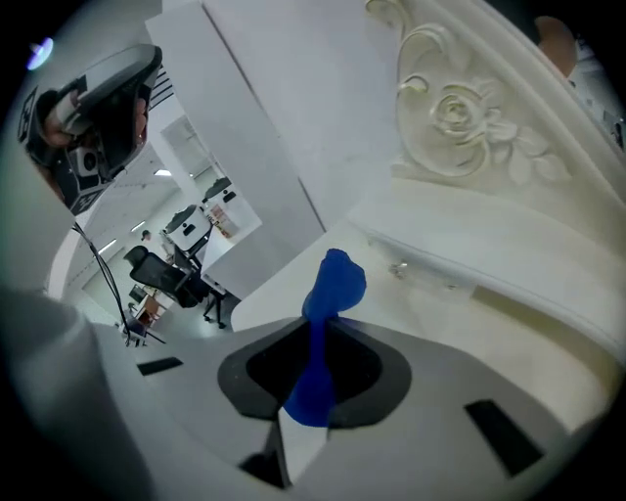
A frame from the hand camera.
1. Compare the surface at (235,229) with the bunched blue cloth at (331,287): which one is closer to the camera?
The bunched blue cloth at (331,287)
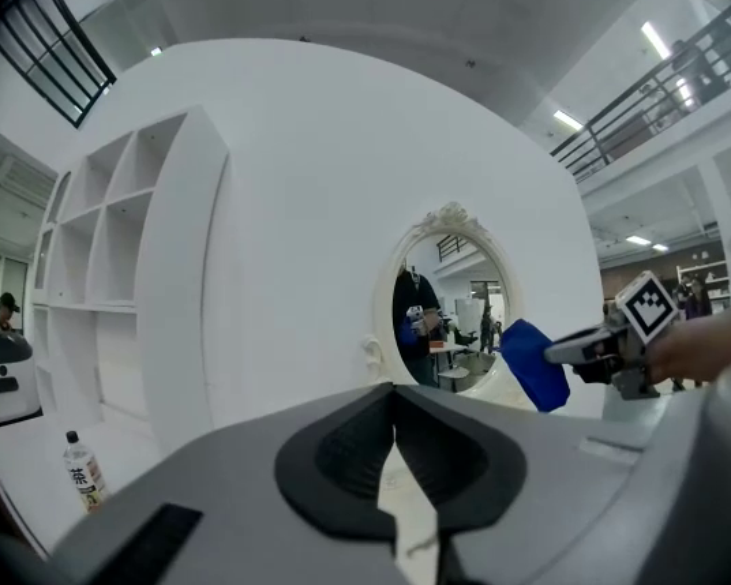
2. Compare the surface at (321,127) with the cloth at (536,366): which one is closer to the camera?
The cloth at (536,366)
